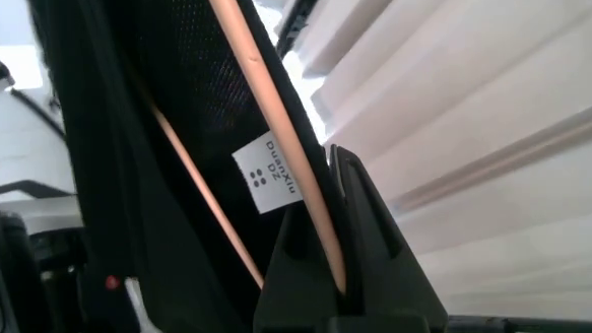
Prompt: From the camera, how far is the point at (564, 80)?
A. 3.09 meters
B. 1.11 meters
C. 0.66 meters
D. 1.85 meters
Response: C

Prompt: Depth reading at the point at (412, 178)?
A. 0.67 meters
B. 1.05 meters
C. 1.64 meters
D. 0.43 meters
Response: B

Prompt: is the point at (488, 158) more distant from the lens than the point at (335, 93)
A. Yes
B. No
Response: B

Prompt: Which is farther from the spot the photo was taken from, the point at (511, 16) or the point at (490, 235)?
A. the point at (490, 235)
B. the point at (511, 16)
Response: A

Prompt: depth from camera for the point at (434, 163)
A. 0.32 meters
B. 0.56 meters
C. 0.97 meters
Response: C

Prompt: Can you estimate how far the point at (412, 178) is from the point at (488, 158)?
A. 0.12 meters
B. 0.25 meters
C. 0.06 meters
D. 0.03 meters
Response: B

